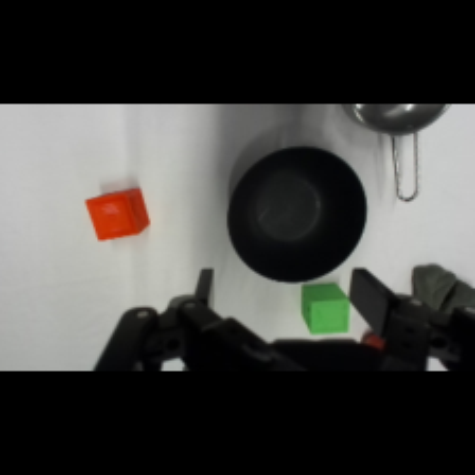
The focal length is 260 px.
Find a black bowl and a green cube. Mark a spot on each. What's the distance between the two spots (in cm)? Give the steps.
Black bowl: at (297, 215), depth ≈ 38.0 cm
Green cube: at (325, 308), depth ≈ 37.4 cm
Offset in the image plane ≈ 14.2 cm
Depth offset = 38.0 - 37.4 = 0.6 cm
Straight-line distance = sqrt(offset in the image plane^2 + depth offset^2) = sqrt(14.2^2 + 0.6^2) = 14.2 cm
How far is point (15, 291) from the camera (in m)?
0.414
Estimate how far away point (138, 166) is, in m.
0.360
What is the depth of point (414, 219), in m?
0.389
